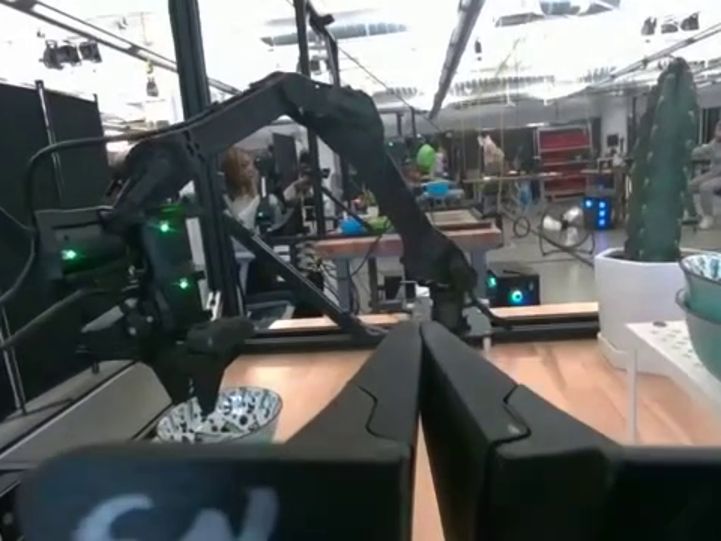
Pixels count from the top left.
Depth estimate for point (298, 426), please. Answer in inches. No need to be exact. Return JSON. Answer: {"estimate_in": 24}
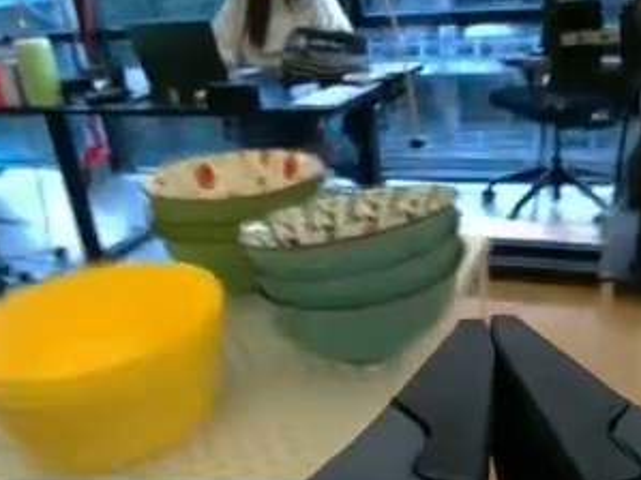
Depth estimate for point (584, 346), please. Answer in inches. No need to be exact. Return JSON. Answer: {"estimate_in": 24}
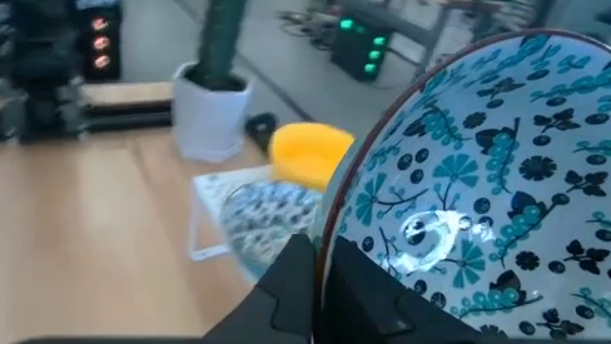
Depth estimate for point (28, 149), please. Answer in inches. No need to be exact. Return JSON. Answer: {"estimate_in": 28}
